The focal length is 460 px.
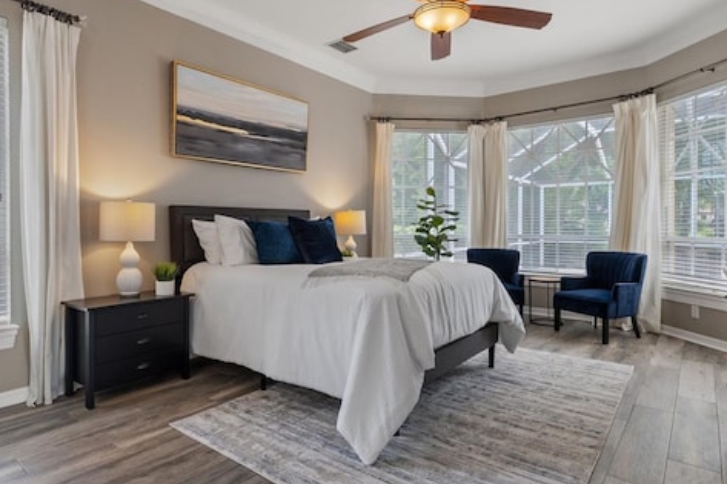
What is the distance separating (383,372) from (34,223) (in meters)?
2.39

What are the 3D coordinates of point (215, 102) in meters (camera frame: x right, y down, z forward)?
(-1.35, -1.28, 4.12)

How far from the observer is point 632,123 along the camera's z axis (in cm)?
514

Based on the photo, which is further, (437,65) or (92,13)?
(437,65)

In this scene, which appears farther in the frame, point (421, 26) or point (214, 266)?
point (214, 266)

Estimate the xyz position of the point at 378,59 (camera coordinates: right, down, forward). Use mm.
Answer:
(176, -2175, 5396)

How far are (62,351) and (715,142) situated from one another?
5.84 m

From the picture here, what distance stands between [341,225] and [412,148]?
5.97 ft

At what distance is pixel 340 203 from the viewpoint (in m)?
5.69

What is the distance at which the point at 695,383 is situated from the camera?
358cm

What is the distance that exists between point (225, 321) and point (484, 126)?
4433mm

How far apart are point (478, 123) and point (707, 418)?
4288 mm

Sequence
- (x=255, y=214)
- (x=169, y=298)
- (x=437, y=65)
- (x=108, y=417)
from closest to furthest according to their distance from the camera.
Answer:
(x=108, y=417) → (x=169, y=298) → (x=255, y=214) → (x=437, y=65)

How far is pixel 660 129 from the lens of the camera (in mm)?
5056

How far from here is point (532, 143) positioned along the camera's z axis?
6167mm

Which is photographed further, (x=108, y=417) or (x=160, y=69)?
(x=160, y=69)

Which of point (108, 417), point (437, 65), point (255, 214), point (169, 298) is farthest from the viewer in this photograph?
point (437, 65)

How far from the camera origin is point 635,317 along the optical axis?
492 centimetres

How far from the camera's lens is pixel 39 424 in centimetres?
269

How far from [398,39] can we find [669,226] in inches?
137

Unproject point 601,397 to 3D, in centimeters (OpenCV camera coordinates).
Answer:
(161, 104, 329)

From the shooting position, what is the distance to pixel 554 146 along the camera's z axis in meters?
6.01

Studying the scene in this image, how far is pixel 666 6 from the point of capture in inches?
161
